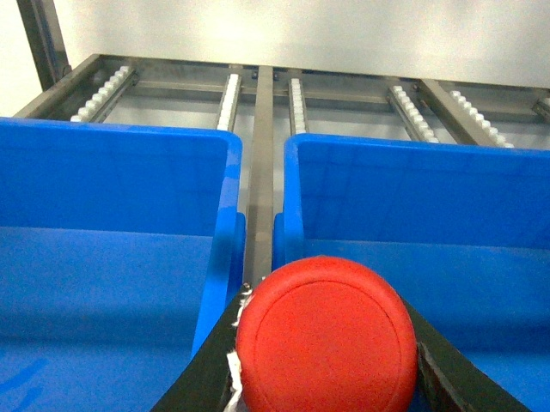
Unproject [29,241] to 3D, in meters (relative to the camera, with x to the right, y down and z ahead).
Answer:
(-0.322, 0.031, 0.441)

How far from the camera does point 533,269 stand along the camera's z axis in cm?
48.3

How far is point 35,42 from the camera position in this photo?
2.376 feet

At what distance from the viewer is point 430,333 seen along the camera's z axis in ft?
0.24

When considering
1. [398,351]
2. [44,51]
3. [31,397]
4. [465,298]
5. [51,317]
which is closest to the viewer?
[398,351]

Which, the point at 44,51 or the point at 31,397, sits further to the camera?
the point at 44,51

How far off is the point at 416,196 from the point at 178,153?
286 mm

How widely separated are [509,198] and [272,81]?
0.67 meters

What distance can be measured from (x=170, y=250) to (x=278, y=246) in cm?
21.1

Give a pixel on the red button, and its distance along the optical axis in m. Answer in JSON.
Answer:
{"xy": [326, 337], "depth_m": 0.068}

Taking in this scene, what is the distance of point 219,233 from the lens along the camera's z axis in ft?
0.90

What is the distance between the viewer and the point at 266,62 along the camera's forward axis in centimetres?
93.6

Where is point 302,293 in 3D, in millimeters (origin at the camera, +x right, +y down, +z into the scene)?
(4, 15, 69)

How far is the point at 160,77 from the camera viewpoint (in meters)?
0.93

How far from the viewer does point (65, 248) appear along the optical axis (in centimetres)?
43.9

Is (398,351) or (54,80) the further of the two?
(54,80)

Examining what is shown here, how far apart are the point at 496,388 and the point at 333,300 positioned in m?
0.03

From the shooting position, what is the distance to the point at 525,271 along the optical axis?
479mm
